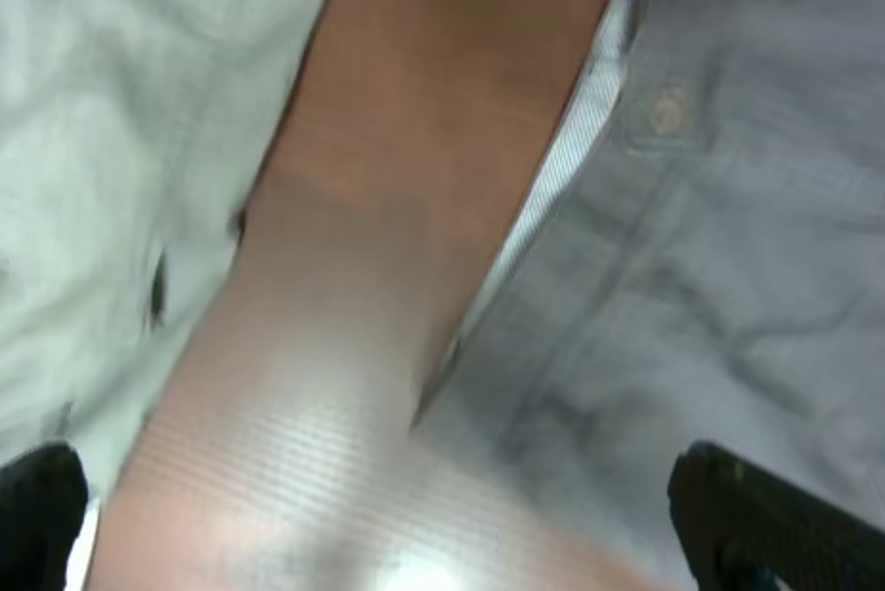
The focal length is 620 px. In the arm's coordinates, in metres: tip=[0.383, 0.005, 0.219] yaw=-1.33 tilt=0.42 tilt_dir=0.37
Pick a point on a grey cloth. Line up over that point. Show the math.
Grey cloth: pixel (740, 305)
Spot straight below the gripper: (404, 303)
Error right in the image ≈ 0.170 m
Error up in the image ≈ 0.002 m
Image right, in the arm's axes = (cos(yaw), sin(yaw)) = (cos(-1.33), sin(-1.33)) = (0.238, -0.971)
Image up, in the arm's axes = (-sin(yaw), cos(yaw)) = (0.971, 0.238)
Move = error right × image right + error up × image up = 0.170 × (0.238, -0.971) + 0.002 × (0.971, 0.238) = (0.042, -0.165) m
Goal = tip + move = (0.383, 0.005) + (0.042, -0.165) = (0.425, -0.160) m
Length of the move = √(0.042² + (-0.165)²) = 0.170 m
Lined up before moving (within 0.02 m)? 0.170 ≥ 0.02, so no
